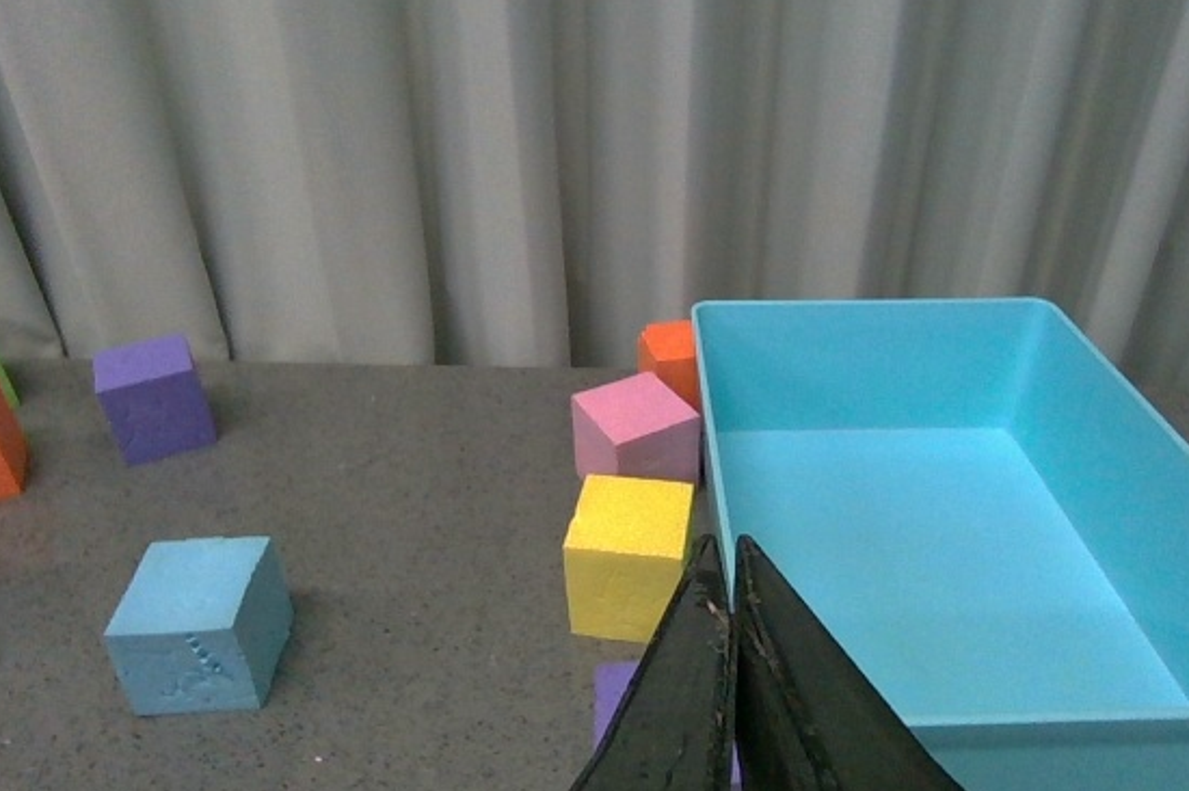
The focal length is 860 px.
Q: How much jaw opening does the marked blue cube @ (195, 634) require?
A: approx. 86 mm
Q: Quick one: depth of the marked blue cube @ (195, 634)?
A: approx. 384 mm
